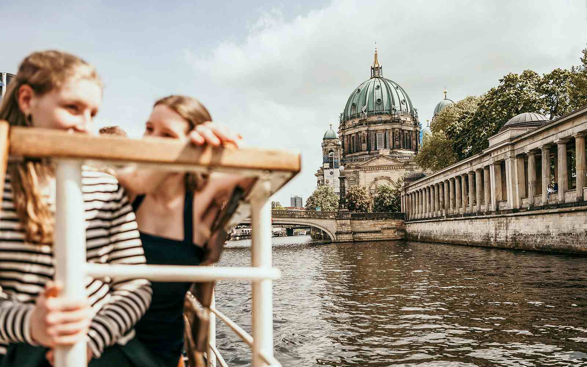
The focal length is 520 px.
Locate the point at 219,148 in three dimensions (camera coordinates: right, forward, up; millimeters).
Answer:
(-193, 1363, 91)

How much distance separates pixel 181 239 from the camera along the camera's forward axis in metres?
1.98

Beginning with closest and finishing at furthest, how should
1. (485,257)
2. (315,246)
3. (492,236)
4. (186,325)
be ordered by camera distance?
(186,325) → (485,257) → (492,236) → (315,246)

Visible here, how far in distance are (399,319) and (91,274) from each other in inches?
412

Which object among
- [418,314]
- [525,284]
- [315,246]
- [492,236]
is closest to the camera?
[418,314]

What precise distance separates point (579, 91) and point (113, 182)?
32.2 metres

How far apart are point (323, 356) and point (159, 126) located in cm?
750

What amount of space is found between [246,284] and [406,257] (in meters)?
11.5

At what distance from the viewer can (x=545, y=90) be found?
36656 millimetres

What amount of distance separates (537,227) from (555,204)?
1.63 metres

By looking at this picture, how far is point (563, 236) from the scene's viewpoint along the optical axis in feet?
74.7

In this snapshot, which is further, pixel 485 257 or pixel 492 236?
pixel 492 236

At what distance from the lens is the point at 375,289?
15.6 metres

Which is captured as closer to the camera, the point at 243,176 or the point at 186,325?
the point at 243,176

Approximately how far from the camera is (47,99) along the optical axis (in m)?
1.59

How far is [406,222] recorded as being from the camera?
59625 millimetres

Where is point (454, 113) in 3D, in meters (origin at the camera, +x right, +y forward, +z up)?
(15.10, 49.25, 6.60)

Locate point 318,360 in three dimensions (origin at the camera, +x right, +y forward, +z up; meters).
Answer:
(0.42, 8.60, -2.90)

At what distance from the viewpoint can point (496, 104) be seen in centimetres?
3800

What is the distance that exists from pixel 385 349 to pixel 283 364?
5.67 ft

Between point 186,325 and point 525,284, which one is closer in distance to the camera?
point 186,325

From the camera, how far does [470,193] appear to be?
130 ft

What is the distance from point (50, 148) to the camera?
1207mm
